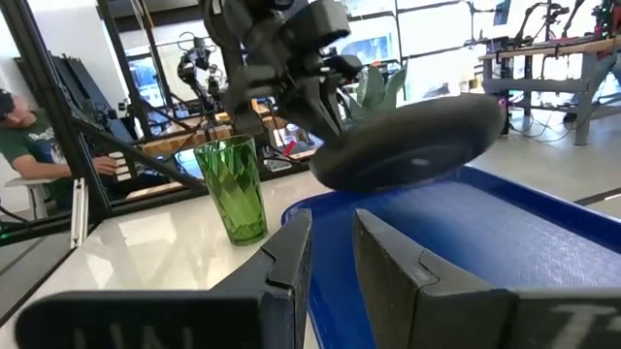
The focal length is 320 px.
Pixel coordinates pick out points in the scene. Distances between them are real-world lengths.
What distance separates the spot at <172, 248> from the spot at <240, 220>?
14.7 cm
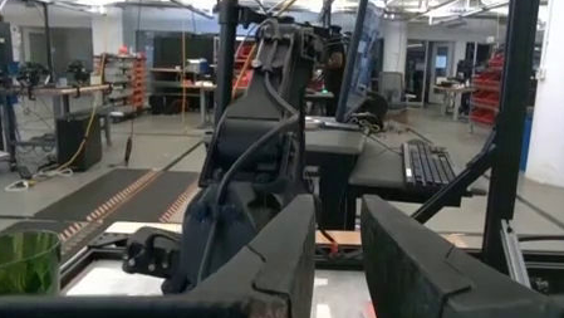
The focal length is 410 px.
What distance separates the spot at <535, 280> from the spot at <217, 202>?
99.3 cm
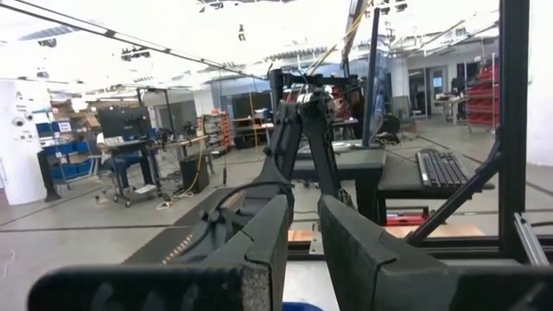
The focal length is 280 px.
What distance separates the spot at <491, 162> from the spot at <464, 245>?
32.1 cm
